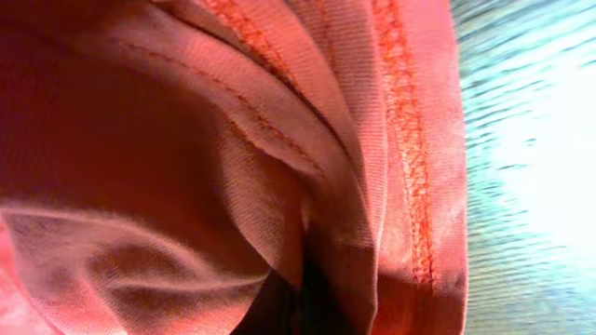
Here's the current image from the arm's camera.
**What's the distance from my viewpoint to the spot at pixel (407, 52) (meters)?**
0.06 meters, roughly.

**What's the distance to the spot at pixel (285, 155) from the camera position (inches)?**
I'd estimate 3 inches.

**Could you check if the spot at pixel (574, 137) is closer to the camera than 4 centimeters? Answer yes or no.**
no

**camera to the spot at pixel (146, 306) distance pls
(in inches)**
Maybe 4 inches.

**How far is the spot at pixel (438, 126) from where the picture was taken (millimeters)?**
I'd say 65 millimeters.

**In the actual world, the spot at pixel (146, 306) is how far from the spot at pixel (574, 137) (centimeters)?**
About 13 centimeters, straight-line.

